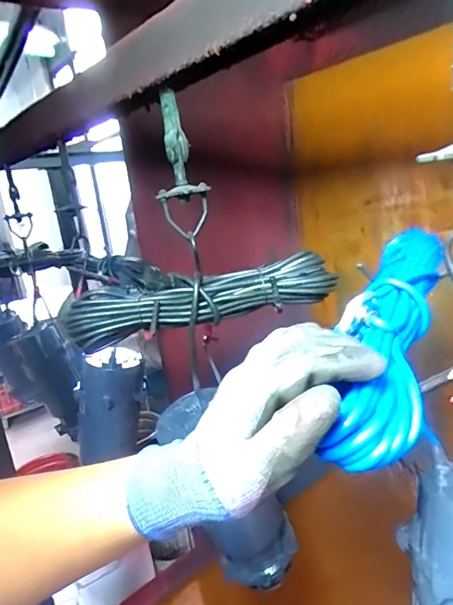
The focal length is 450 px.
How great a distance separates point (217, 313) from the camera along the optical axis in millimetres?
602

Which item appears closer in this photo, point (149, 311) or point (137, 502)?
point (137, 502)

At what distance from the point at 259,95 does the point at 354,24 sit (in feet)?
1.15

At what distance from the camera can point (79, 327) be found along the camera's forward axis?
569 millimetres

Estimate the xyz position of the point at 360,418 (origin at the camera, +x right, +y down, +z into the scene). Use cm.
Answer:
(8.5, 7.4, 28.5)

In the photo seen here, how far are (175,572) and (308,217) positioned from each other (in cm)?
116.8

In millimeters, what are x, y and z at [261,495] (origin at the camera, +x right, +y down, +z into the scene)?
(21, 116, 269)

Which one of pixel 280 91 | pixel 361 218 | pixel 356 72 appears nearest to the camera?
pixel 356 72

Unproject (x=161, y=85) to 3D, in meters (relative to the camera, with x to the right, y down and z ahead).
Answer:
(-0.086, -0.286, 0.590)

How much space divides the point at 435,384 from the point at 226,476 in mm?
160

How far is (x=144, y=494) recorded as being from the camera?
0.961 ft

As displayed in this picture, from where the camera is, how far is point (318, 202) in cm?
137.1

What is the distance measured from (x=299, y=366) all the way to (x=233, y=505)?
9.3 centimetres

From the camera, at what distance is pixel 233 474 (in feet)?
0.89

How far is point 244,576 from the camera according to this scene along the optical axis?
781 mm

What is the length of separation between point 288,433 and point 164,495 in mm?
96

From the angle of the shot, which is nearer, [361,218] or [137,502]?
[137,502]

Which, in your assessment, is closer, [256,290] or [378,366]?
[378,366]

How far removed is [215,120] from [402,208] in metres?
0.64

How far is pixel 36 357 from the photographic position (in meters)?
1.26

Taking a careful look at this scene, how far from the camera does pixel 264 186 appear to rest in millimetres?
1949

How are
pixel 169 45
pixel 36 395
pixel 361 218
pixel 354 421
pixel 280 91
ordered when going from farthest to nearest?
pixel 36 395 > pixel 280 91 > pixel 361 218 > pixel 169 45 > pixel 354 421

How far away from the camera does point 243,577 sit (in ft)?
2.57
